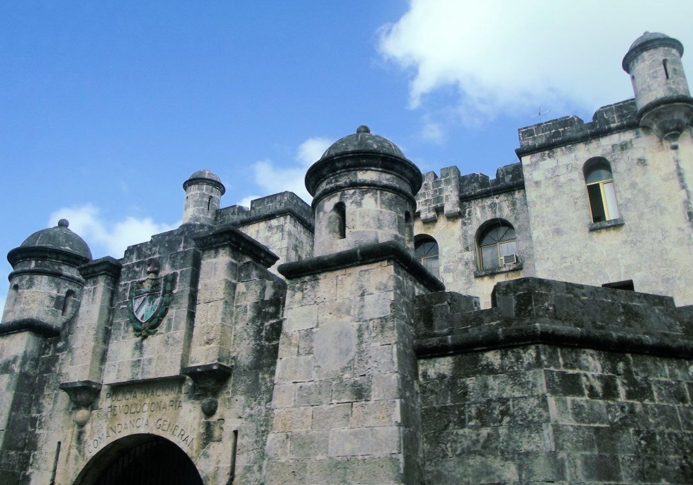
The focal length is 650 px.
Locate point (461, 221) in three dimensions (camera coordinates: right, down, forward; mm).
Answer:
(3118, -577, 17593)

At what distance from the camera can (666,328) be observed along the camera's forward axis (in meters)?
7.05

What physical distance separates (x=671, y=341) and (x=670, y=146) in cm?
969

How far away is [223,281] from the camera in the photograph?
326 inches

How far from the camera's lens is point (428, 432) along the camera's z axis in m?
6.58

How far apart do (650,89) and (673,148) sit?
1.50 metres

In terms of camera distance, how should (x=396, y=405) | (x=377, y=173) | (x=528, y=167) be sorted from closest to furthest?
(x=396, y=405), (x=377, y=173), (x=528, y=167)

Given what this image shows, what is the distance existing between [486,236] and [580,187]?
111 inches

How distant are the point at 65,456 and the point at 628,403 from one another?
7.09 m

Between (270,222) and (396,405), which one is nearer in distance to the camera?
(396,405)

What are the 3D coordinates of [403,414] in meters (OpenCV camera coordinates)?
(0.56, 1.67, 6.26)

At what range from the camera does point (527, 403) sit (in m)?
6.12

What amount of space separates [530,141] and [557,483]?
1225 centimetres

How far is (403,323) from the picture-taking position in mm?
6860

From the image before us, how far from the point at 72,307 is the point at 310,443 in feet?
20.9

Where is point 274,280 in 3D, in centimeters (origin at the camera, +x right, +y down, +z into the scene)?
(-91, 48, 819)

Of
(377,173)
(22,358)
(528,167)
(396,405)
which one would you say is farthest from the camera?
(528,167)

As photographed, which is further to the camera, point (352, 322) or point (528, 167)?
point (528, 167)

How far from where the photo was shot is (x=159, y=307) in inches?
342

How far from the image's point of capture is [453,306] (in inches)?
280

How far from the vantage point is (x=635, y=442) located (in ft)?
20.4

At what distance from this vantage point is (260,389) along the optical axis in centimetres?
750
